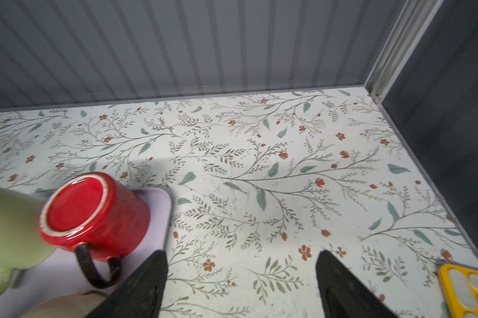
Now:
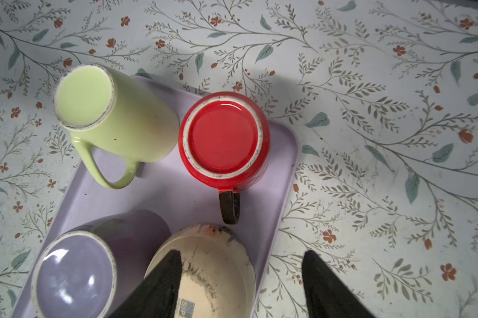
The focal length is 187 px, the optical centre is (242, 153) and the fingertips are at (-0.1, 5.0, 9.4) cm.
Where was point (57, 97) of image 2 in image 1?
out of view
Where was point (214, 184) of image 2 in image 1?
[65, 241]
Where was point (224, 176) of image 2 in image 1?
[72, 230]
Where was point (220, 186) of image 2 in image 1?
[70, 241]
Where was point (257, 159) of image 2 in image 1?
[102, 209]
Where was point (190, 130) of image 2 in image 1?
[49, 207]
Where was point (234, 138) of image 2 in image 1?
[86, 202]
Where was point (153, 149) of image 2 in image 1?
[30, 249]
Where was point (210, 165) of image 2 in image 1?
[63, 228]
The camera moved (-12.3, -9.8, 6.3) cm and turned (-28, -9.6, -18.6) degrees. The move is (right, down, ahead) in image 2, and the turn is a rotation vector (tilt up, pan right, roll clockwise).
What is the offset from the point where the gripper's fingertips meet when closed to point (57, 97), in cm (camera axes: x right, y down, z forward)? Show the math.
In image 1: out of view, so can't triangulate
Depth by eye ≈ 16.0 cm
Right of the camera ≈ -15.9 cm
Down from the camera ≈ -4.6 cm
Offset = (right, down, depth) - fingertips = (-15.9, -4.6, 16.0) - (-0.1, 5.0, 9.4) = (-15.8, -9.6, 6.6) cm
Between the fingers? no
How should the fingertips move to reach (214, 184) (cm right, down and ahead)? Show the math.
In image 1: (65, 241)
Lens distortion: small
Without the rotation = (65, 241) rotated by (28, 9.6, 18.6) degrees = (119, 95)
Disparity in x = 119 - 214 = -95 px
Pixels from centre = 119 - 242 = -123 px
Depth = (focal length · move right - pixels from centre · move ahead) / disparity = (187 · (-12.3) - (-123) · 6.3) / (-95) = (-2300.1 - (-774.9)) / (-95) = -1525.2 / (-95) = 16.1 cm
Right of the camera ≈ -2.4 cm
Down from the camera ≈ 2.5 cm
Offset = (right, down, depth) - fingertips = (-2.4, 2.5, 16.1) - (-0.1, 5.0, 9.4) = (-2.3, -2.5, 6.7) cm
Between the fingers? no
